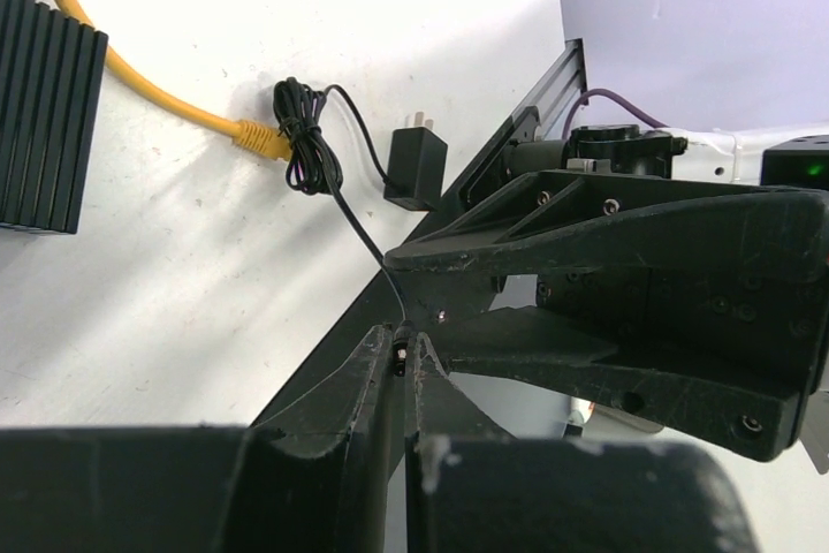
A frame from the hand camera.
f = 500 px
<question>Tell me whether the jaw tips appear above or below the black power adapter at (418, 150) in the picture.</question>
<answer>below</answer>
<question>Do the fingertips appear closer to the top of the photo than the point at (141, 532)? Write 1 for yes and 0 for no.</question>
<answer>1</answer>
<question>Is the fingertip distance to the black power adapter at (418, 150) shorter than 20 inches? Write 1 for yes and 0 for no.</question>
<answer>1</answer>
